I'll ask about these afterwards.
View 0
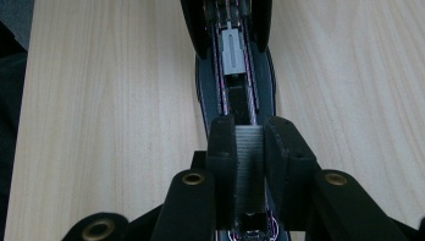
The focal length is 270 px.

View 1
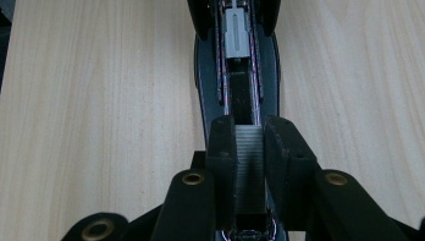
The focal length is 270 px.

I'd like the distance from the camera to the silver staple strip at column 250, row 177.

Roughly 0.106 meters.

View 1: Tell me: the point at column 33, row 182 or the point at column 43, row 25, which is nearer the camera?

The point at column 33, row 182.

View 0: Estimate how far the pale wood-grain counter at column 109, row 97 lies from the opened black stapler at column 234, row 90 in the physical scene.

Roughly 0.102 meters.

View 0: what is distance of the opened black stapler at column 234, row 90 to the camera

Roughly 0.150 meters.

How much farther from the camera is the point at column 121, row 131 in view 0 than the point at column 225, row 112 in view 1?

0.055 meters.

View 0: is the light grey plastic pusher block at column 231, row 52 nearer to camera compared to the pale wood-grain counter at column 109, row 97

Yes.

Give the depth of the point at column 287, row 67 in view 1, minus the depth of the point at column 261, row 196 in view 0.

0.065 meters.

